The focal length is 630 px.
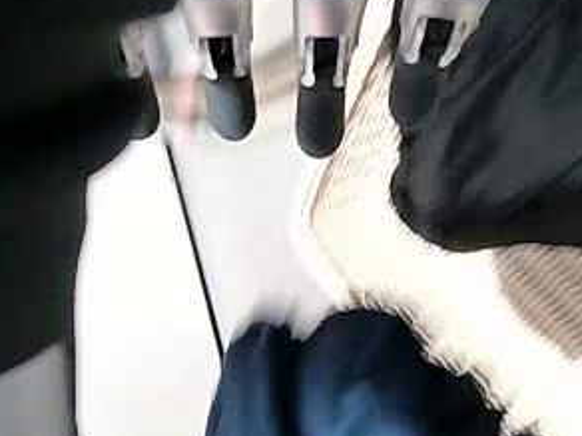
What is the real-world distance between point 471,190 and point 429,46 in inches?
12.18

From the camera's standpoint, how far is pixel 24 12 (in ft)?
0.17

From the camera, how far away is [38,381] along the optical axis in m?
0.07

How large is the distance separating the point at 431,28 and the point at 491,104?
29.6 centimetres

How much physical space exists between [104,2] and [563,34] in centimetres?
38.7

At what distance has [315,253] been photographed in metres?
0.60

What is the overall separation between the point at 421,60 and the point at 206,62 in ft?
0.17

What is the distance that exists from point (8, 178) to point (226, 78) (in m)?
0.12

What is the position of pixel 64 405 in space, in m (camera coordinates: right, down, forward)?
(-0.028, 0.023, 0.073)

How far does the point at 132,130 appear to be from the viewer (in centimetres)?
6.6

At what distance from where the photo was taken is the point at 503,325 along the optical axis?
19.67 inches

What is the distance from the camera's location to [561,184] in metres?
0.41

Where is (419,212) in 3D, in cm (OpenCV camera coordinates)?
(9.5, -0.3, 48.0)

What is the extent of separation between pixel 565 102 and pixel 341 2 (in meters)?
0.29

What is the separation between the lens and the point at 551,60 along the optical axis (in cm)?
39.9

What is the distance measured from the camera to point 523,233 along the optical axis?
17.24 inches

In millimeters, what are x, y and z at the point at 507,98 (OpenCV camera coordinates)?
(134, -73, 419)

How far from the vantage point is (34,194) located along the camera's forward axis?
0.06 m
